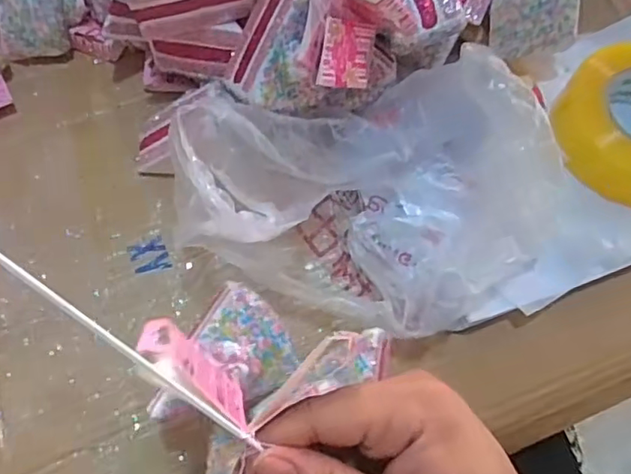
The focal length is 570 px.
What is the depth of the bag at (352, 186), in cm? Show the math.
Edge pixels: (174, 191), (564, 191)
Physical size ≈ 26.6 cm
Size in pixels = 564 - 174 = 390 px
Distance from the camera = focal length · physical size / size in pixels = 570 · 26.6 / 390 = 38.9 cm
